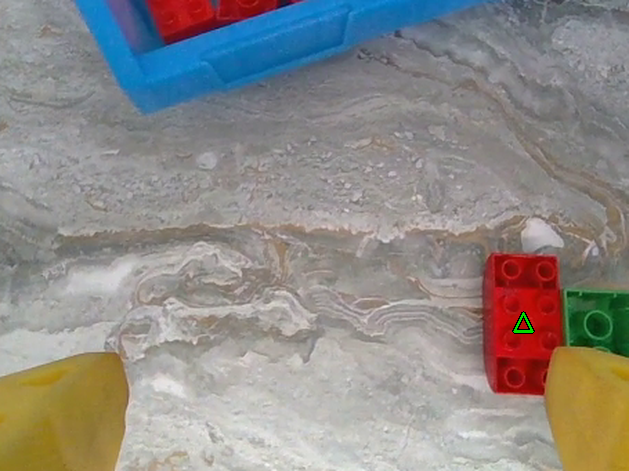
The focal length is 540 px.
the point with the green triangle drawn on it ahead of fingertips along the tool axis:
12.9cm
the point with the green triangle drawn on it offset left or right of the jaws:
Right 8.8cm
